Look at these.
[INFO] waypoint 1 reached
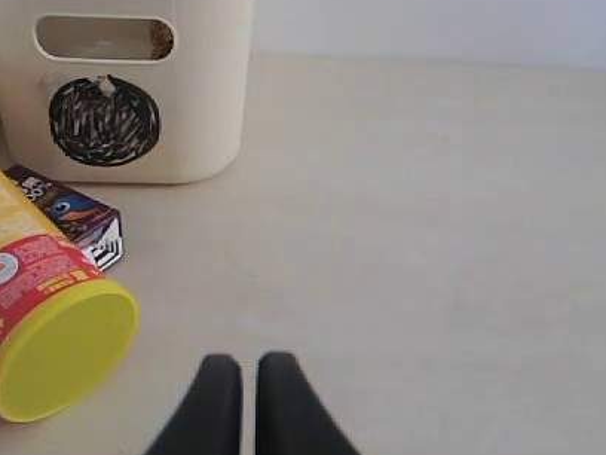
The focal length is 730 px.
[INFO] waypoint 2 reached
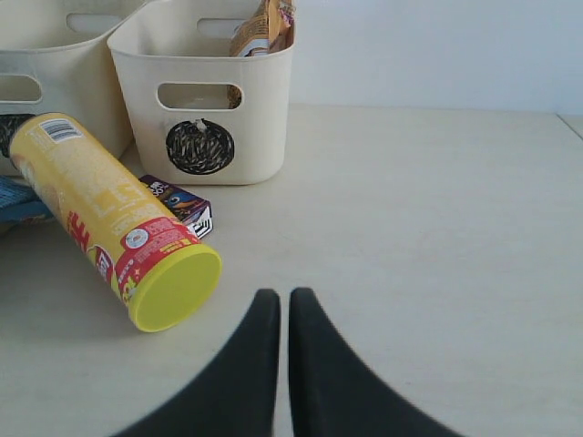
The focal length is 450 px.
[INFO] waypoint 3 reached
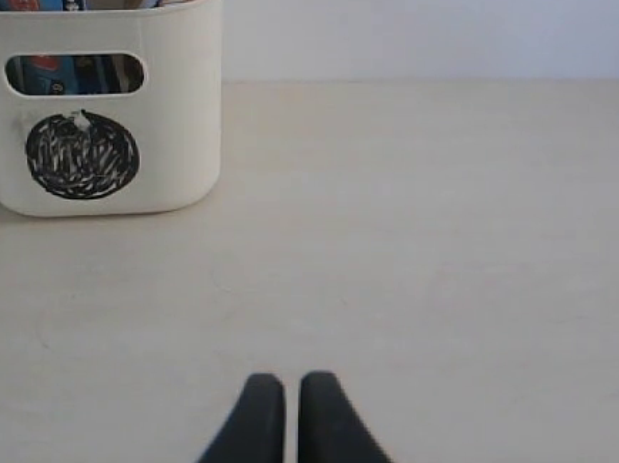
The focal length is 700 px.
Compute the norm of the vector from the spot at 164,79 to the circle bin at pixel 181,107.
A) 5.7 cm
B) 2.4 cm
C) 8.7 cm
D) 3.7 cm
B)
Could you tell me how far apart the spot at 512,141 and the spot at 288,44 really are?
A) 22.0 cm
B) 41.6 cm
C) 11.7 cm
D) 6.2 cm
A)
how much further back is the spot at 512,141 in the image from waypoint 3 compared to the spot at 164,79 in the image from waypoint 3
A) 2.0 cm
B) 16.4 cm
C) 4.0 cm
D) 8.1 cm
B)
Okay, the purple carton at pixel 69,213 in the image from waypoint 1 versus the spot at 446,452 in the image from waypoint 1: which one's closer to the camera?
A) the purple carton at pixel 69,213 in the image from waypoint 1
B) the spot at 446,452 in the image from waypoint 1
B)
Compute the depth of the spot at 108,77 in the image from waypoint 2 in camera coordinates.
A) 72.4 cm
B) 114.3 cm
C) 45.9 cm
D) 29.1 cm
C)
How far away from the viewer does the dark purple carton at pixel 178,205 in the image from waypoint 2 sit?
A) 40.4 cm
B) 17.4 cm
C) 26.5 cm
A)
